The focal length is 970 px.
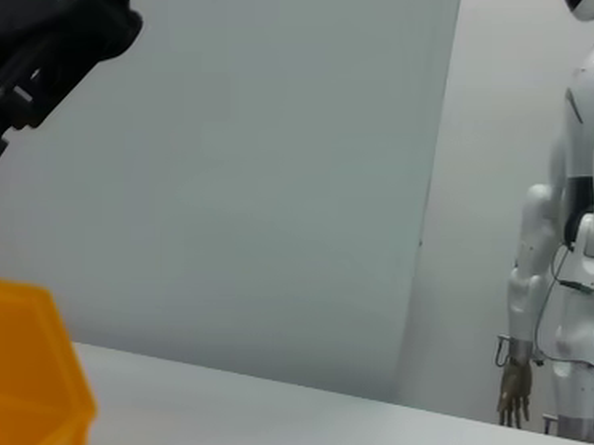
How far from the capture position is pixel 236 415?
28.40 inches

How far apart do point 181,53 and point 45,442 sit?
0.464 metres

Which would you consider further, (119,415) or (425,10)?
(425,10)

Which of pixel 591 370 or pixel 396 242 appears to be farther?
pixel 591 370

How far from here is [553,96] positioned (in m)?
2.541

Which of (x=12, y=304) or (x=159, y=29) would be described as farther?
(x=159, y=29)

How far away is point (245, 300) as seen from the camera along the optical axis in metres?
0.856

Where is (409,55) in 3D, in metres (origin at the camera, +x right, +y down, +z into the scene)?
(0.092, -0.138, 0.812)

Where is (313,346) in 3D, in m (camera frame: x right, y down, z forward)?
(0.014, 0.108, 0.850)

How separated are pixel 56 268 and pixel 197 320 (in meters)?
0.140

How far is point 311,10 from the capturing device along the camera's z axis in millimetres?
819

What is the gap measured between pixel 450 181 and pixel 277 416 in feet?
6.462

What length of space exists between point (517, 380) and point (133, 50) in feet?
5.912

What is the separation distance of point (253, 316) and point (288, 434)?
17.7cm

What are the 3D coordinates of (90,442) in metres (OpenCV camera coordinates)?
(-0.133, 0.142, 0.625)

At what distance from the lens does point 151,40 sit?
84.6 centimetres

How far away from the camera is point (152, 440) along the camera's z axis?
0.645 metres

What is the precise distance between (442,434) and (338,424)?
3.16 inches

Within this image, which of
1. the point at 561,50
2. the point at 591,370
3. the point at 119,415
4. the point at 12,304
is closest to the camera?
the point at 12,304

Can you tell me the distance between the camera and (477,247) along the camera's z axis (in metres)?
2.631

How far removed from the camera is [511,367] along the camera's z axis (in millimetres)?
2446

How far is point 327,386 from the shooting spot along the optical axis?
33.58 inches

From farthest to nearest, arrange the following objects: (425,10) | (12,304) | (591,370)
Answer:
1. (591,370)
2. (425,10)
3. (12,304)
